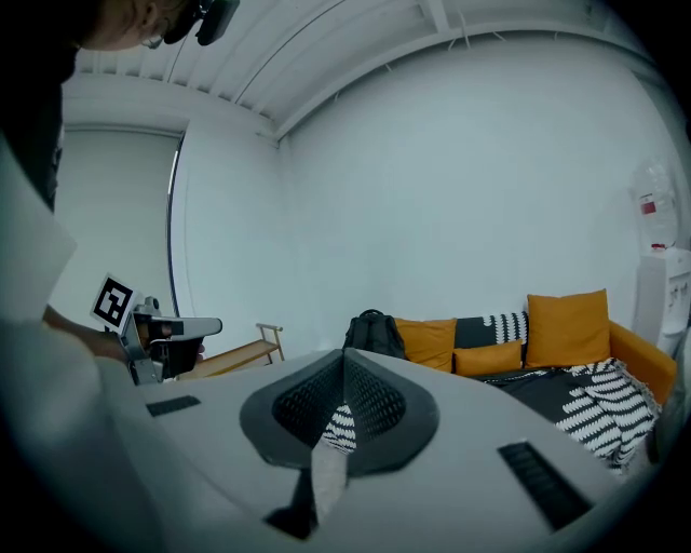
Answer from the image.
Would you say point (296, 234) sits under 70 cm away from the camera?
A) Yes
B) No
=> B)
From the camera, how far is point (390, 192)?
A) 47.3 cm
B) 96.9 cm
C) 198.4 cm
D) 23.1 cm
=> B)
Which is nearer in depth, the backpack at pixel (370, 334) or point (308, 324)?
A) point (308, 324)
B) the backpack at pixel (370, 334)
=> B)
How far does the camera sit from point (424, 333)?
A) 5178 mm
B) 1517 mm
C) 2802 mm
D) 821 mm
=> D)
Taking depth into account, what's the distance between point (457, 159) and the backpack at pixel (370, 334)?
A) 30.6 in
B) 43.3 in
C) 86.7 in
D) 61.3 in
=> B)
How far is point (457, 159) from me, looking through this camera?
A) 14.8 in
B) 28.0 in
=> B)
